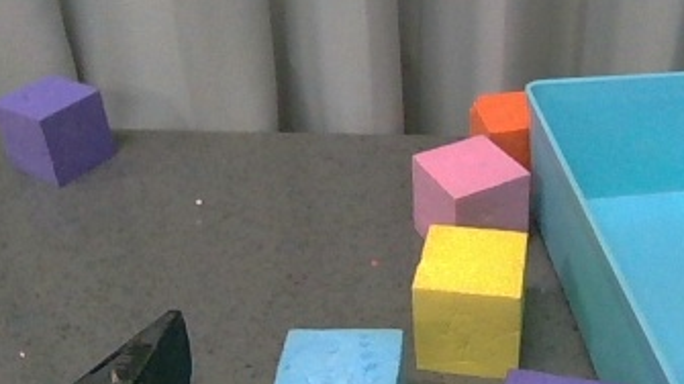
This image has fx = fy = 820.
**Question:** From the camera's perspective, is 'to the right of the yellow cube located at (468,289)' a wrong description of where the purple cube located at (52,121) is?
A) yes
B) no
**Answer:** A) yes

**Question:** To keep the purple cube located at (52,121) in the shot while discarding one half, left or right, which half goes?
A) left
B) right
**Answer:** B) right

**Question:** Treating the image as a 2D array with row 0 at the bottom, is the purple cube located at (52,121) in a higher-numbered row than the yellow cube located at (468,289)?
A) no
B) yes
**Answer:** B) yes

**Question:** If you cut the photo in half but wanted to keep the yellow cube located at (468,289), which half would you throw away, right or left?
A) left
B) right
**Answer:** A) left

